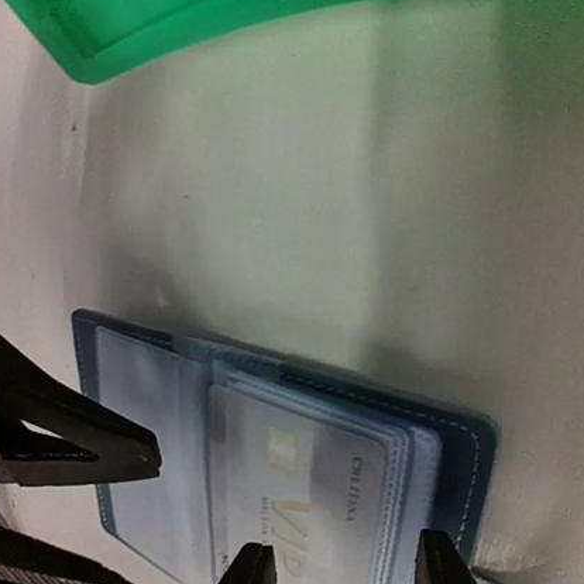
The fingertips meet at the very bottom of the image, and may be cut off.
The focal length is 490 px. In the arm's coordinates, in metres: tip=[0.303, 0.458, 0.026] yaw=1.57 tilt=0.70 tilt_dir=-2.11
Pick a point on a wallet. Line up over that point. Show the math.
Wallet: pixel (303, 457)
Spot straight below the gripper: (372, 530)
Gap right in the picture ≈ -0.019 m
Gap up in the picture ≈ 0.015 m
Picture right, in the arm's axes = (cos(yaw), sin(yaw)) = (cos(1.57), sin(1.57)) = (0.001, 1.000)
Picture up, in the arm's axes = (-sin(yaw), cos(yaw)) = (-1.000, 0.001)
Move = gap right × picture right + gap up × picture up = -0.019 × (0.001, 1.000) + 0.015 × (-1.000, 0.001) = (-0.015, -0.019) m
Goal = tip + move = (0.303, 0.458) + (-0.015, -0.019) = (0.288, 0.439) m
Length of the move = √((-0.015)² + (-0.019)²) = 0.024 m
Lined up before moving (within 0.02 m)? 0.024 ≥ 0.02, so no
